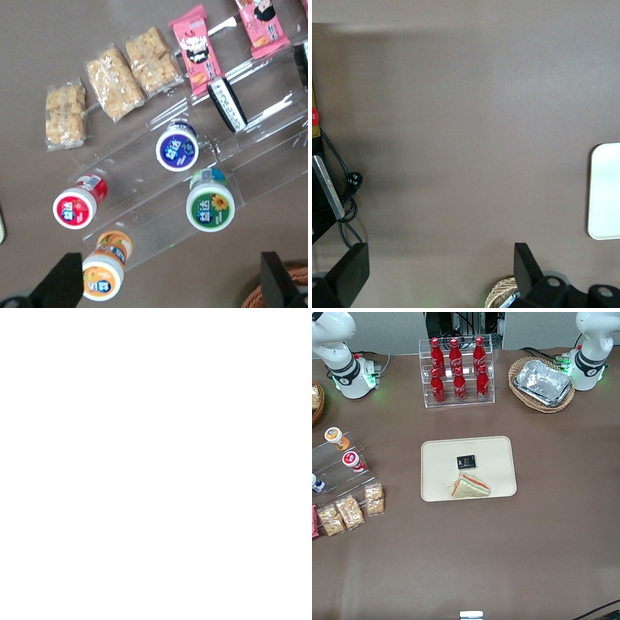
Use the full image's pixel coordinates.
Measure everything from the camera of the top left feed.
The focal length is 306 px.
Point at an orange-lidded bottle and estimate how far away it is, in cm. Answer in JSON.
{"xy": [105, 269], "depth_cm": 36.1}
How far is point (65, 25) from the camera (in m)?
0.515
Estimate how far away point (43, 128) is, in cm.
55.8
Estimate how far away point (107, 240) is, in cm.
41.6
